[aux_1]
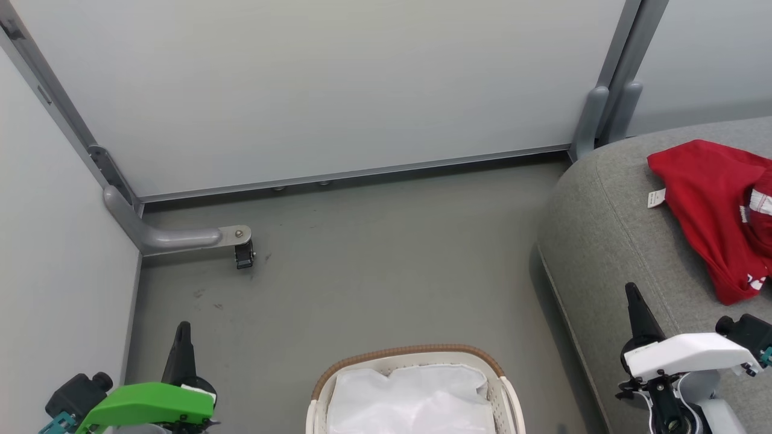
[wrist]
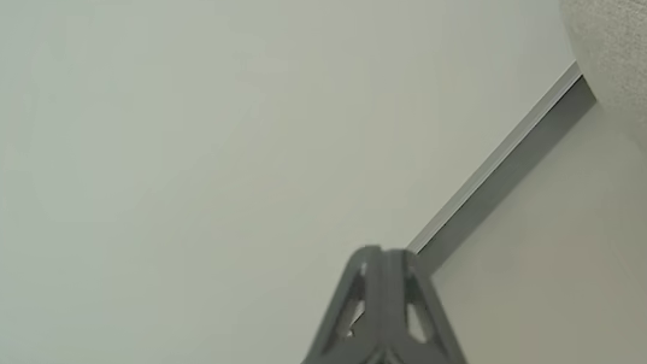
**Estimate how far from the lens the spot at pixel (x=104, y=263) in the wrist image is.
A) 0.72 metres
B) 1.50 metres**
A

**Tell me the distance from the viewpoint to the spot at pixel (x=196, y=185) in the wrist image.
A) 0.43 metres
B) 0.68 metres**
B

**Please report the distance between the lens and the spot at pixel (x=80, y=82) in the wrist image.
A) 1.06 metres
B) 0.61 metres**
B

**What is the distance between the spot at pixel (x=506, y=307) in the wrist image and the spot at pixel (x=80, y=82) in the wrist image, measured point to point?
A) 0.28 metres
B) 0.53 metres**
B

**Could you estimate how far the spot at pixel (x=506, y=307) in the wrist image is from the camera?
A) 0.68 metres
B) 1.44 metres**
A

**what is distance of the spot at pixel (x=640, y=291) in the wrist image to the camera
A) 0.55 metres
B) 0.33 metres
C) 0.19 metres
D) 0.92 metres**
A

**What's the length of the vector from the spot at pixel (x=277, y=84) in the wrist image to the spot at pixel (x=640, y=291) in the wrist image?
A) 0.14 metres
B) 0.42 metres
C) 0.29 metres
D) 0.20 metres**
B

